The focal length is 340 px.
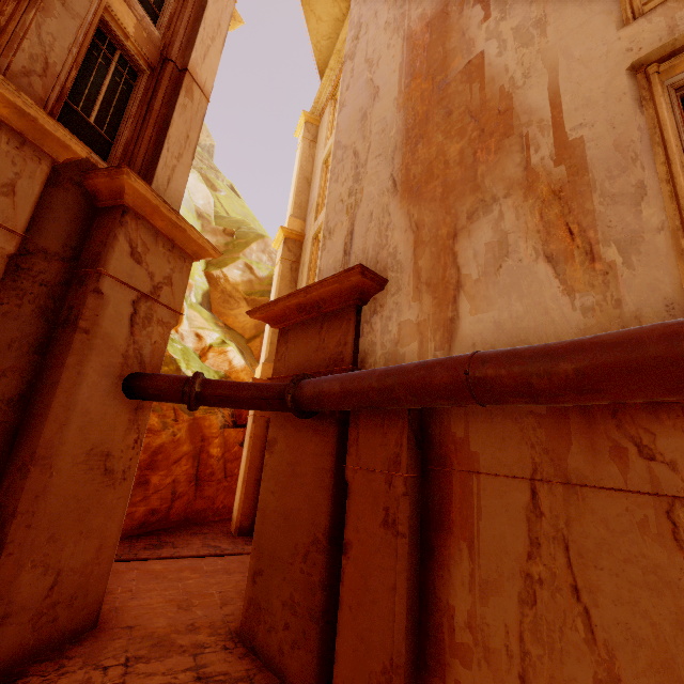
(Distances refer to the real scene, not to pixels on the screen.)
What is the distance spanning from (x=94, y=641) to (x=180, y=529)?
713 centimetres

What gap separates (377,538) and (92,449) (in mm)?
4871

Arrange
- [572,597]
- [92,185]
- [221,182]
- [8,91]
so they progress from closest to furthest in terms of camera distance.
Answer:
[572,597], [8,91], [92,185], [221,182]

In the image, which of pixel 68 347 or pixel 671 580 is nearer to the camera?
pixel 671 580

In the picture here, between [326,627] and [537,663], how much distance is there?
2777mm

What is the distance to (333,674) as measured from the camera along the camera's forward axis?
4.10 m

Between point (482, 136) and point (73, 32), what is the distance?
703cm

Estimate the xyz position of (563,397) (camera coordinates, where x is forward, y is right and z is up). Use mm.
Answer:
(2586, 1677, -416)

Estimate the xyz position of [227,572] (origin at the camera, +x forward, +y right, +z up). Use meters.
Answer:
(8.66, -2.91, -5.83)

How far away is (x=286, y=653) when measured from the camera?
4.96 metres

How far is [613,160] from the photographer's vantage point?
12.0ft

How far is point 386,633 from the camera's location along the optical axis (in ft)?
12.3

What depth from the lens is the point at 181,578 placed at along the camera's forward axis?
802cm

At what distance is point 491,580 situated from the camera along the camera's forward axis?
340cm

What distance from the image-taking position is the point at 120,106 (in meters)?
7.12

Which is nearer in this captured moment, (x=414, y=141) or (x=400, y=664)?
(x=400, y=664)

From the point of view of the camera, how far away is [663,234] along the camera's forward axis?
127 inches

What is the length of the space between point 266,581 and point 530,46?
9.11 metres

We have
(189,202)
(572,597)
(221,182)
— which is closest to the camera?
(572,597)

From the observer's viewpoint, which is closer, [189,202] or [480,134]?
[480,134]

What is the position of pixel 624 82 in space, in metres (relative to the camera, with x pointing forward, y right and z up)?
(3.80, 3.14, 2.88)

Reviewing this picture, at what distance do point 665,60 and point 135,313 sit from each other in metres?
8.30

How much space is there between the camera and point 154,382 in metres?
6.12
